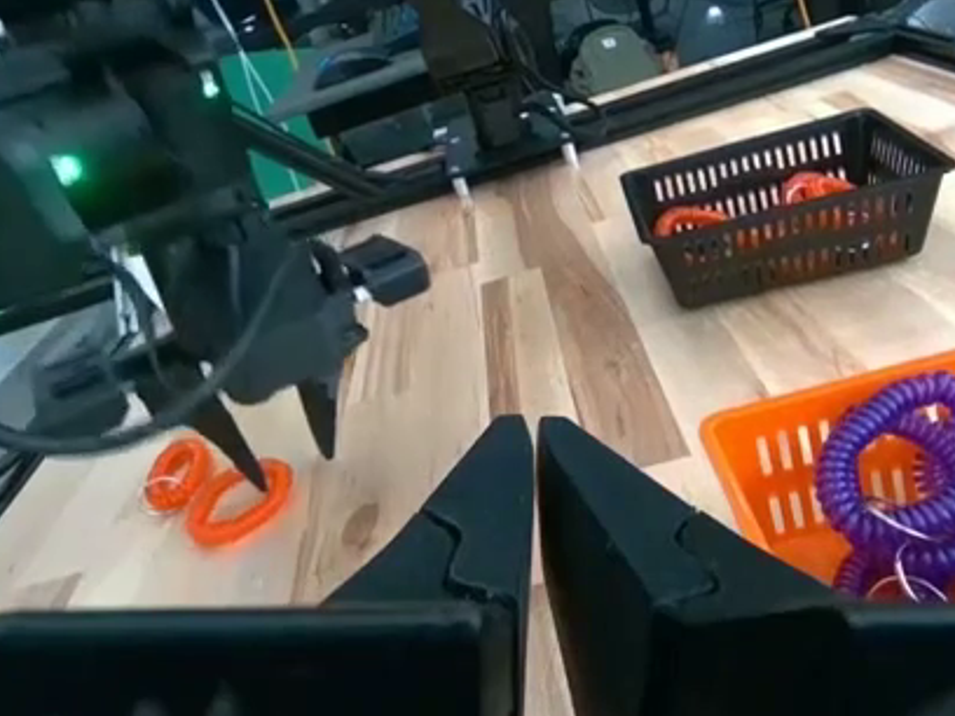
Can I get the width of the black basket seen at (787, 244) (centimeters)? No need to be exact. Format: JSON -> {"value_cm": 15}
